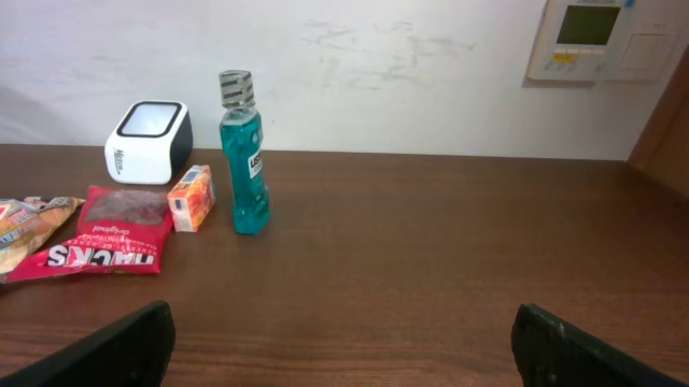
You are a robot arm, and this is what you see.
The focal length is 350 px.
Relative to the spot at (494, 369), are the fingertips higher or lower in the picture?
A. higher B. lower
A
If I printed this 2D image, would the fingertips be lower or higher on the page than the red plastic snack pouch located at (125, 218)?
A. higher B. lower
B
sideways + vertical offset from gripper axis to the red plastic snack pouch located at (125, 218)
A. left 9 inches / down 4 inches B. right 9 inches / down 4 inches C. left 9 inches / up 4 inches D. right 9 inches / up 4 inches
A
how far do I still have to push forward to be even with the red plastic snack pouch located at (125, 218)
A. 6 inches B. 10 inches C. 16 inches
B
